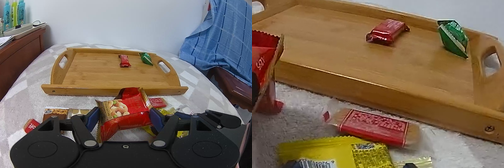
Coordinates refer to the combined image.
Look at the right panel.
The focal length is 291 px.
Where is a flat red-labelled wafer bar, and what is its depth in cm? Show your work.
Position in the image: (375, 126)
Edges: (324, 115), (419, 139)
Size in the image = sqrt((419 - 324)^2 + (139 - 115)^2) = 98 px
True size: about 7.8 cm
Depth = focal length * true size / size in the image = 291 * 7.8 / 98 = 23.2 cm
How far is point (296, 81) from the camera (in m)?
0.26
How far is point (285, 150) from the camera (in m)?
0.17
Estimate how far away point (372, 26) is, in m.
0.41
